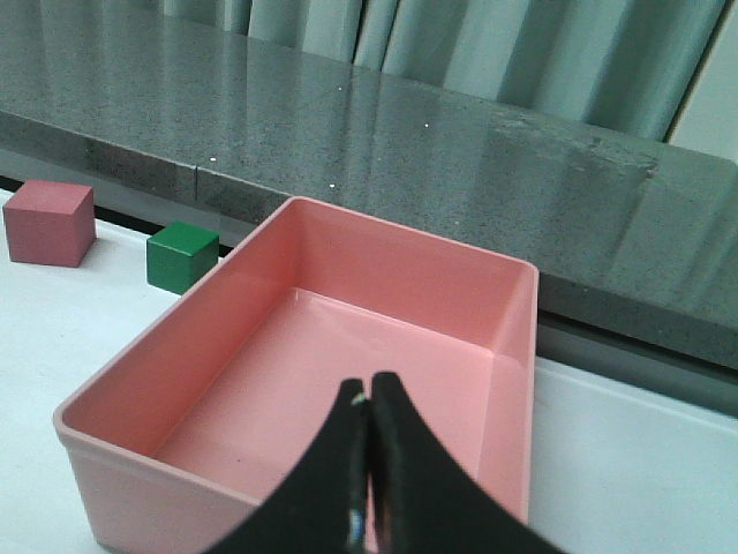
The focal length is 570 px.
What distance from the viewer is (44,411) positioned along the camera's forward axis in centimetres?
40.6

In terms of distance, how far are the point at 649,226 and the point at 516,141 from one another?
27.1 cm

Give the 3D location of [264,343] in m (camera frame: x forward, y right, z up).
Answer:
(0.494, -0.088, -0.069)

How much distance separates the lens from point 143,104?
2.251ft

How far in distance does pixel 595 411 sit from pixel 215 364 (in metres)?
0.331

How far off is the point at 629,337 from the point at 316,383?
292mm

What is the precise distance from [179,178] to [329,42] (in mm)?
636

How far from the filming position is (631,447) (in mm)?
478

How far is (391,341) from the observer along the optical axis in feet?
1.751

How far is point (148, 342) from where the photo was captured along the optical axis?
0.344m

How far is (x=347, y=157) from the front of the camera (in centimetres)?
67.3

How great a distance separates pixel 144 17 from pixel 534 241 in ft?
2.953

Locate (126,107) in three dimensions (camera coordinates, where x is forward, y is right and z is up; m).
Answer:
(0.667, -0.279, 0.182)

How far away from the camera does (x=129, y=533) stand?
1.016ft

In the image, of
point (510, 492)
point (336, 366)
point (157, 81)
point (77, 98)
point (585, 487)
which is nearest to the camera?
point (510, 492)

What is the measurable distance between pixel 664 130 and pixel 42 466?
3.523 feet

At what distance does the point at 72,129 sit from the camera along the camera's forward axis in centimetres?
58.4

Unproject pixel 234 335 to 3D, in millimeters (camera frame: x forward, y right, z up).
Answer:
(463, -106, -58)

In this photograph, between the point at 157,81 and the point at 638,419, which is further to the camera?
the point at 157,81

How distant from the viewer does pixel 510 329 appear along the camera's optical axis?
1.667 ft

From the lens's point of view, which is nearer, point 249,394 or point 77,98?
point 249,394

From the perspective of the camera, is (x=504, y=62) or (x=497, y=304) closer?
(x=497, y=304)

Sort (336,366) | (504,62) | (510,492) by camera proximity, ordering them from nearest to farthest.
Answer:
(510,492), (336,366), (504,62)
